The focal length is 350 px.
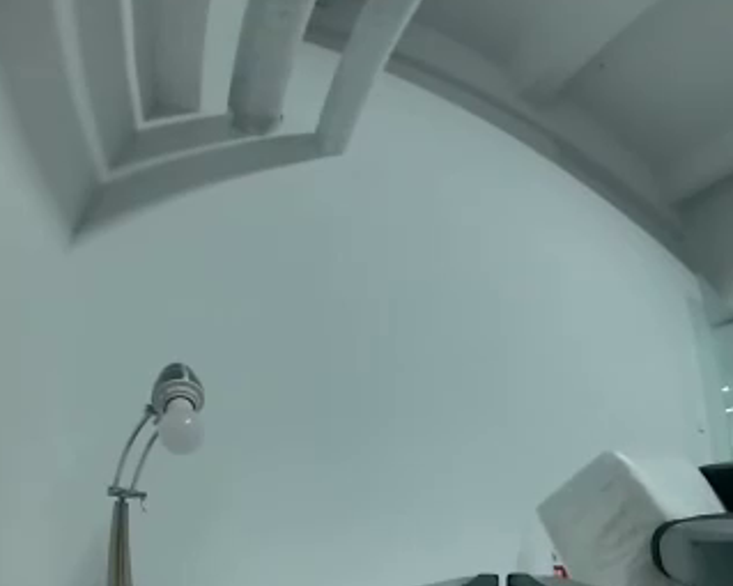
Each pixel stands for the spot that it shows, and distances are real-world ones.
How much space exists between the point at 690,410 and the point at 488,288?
4.034 feet

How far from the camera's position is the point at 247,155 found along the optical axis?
960mm

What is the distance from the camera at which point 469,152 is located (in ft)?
4.11

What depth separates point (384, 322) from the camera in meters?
0.82

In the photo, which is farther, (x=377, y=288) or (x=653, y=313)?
(x=653, y=313)

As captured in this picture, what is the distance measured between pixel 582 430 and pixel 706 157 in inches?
110.81

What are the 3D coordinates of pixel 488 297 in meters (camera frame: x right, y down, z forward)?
(0.334, 0.002, 0.954)

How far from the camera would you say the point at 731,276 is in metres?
1.75

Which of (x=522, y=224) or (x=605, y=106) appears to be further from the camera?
(x=605, y=106)

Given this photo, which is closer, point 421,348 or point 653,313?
point 421,348

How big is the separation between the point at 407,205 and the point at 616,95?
2.12 m

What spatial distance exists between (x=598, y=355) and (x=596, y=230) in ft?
2.11

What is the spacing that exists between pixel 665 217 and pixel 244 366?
2965mm

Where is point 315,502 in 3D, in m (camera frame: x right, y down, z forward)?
(-0.119, 0.380, 0.601)

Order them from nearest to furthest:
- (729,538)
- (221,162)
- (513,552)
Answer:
1. (729,538)
2. (513,552)
3. (221,162)

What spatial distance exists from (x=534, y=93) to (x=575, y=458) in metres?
2.16

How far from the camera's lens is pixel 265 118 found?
0.99 meters

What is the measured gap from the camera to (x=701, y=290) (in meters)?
1.60

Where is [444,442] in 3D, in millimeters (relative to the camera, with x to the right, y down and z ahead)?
(161, 329, 715)

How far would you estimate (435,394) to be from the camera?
767mm

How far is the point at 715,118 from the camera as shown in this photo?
68.41 inches

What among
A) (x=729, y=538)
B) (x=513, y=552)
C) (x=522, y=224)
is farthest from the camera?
(x=522, y=224)

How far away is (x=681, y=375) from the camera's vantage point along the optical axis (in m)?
1.14
